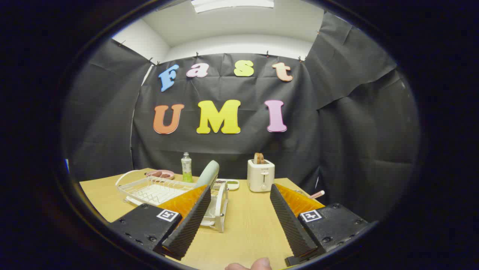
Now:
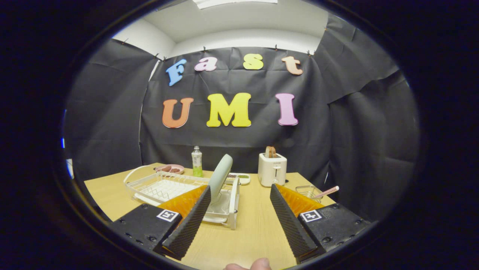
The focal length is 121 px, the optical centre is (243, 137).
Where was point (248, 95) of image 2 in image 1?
[238, 102]
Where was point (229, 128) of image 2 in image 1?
[219, 135]
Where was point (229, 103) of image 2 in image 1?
[219, 110]
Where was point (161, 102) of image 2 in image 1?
[152, 107]
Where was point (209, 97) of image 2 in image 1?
[199, 104]
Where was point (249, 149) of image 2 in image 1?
[238, 155]
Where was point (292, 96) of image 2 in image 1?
[281, 102]
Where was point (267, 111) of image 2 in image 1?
[256, 118]
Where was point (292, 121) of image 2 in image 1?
[281, 128]
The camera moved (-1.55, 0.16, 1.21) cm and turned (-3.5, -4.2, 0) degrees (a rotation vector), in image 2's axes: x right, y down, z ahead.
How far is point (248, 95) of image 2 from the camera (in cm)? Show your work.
Match in image 1: (238, 102)
Lens distortion: too large to triangulate
Estimated depth ≈ 88.5 cm
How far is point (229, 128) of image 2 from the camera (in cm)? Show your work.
Match in image 1: (219, 135)
Lens distortion: small
With the camera's turn undone = (219, 135) rotated by (3.5, 4.2, 0) degrees = (228, 128)
Shift in x = 228 - 229 = -1 px, too small to triangulate
Estimated depth ≈ 88.5 cm
